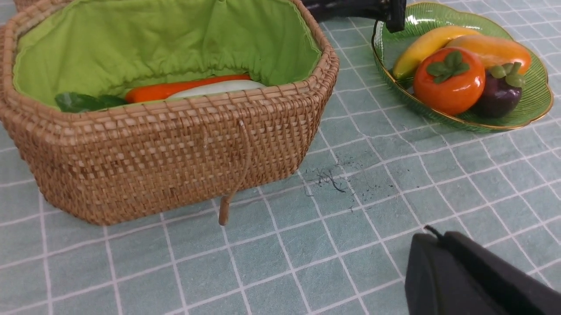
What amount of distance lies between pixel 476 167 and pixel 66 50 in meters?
0.460

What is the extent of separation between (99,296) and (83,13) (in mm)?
235

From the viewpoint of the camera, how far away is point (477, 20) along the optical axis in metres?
0.585

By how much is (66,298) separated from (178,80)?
0.232 metres

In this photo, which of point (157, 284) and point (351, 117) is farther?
point (351, 117)

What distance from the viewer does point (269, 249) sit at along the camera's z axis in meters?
0.371

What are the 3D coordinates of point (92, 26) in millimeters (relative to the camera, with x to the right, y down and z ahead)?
(-167, -119, 347)

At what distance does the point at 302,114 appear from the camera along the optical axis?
327 mm

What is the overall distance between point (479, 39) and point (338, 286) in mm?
366

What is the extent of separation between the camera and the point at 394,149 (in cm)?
48.4

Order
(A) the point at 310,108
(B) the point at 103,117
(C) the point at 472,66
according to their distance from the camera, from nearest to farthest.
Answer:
1. (B) the point at 103,117
2. (A) the point at 310,108
3. (C) the point at 472,66

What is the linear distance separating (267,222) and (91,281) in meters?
0.159

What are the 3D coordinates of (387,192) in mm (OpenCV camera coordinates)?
(116, 34, 441)

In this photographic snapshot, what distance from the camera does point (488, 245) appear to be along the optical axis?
423mm

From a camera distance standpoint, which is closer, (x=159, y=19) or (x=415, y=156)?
(x=159, y=19)

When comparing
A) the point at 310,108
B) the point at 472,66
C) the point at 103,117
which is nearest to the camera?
the point at 103,117

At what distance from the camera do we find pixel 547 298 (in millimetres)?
81

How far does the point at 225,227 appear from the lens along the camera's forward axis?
14.78 inches

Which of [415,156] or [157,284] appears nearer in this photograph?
[157,284]

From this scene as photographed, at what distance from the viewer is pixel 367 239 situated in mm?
397

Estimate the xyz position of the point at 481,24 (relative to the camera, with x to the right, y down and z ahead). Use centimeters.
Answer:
(29.2, -20.4, 58.6)

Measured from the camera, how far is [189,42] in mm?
403

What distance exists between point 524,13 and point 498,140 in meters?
0.366
